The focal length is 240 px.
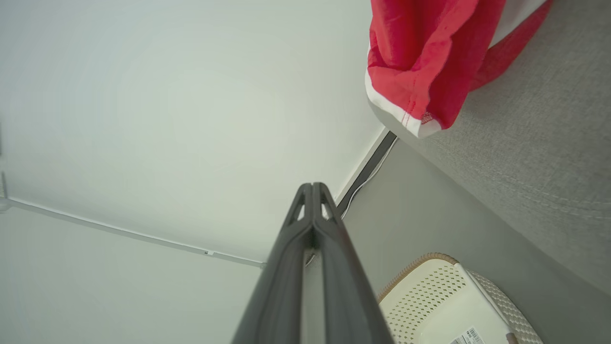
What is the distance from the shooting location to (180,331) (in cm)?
74.5

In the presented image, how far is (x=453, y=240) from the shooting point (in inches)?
19.73

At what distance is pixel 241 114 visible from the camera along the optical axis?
2.506 ft

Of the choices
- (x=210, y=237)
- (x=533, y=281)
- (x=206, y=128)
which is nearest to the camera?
(x=533, y=281)

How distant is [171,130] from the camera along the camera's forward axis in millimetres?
758

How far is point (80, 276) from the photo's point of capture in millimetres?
723

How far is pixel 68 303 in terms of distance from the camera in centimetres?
66.0

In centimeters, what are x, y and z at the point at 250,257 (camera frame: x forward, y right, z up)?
(107.7, -24.7, -38.8)

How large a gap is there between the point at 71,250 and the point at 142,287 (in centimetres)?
26.8

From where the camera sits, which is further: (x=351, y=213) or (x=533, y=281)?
(x=351, y=213)

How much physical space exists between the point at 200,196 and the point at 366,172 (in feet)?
2.123

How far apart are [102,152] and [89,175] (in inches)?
4.65

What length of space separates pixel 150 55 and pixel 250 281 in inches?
34.61

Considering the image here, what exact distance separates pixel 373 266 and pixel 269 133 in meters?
0.537

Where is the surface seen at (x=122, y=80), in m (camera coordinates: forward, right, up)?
(0.648, -0.514, 0.259)

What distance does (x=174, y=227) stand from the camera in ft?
3.258

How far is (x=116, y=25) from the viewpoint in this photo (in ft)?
1.867

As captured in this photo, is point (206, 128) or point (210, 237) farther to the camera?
point (210, 237)

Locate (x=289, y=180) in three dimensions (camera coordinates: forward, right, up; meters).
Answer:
(0.950, -0.062, -0.034)

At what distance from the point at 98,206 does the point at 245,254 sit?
605mm

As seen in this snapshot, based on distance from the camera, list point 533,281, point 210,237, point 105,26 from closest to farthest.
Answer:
point 533,281, point 105,26, point 210,237

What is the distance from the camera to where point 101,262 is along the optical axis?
0.784m
